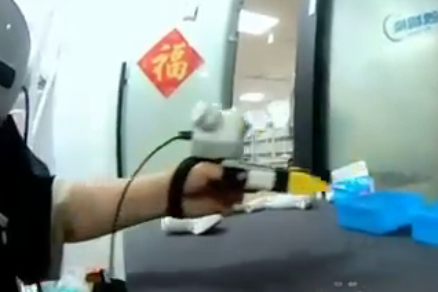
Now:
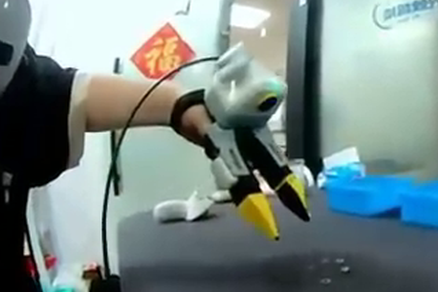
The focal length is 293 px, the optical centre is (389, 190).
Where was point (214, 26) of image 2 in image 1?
[221, 33]
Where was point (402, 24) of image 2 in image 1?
[413, 36]
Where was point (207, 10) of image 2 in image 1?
[214, 16]
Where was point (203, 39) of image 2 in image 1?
[210, 45]
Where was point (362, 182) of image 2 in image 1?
[372, 199]
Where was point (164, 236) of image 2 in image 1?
[171, 247]
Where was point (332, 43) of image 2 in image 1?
[341, 53]
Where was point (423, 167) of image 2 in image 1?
[432, 180]
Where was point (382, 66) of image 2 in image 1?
[391, 78]
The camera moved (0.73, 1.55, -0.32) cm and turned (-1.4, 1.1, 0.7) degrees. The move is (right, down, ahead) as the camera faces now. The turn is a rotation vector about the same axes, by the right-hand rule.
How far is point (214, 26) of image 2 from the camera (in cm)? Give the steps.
Match in image 1: (221, 33)
Lens distortion: too large to triangulate
Estimated depth: about 143.9 cm
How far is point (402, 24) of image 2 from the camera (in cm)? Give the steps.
Match in image 1: (413, 36)
Lens distortion: too large to triangulate
Estimated depth: about 74.7 cm
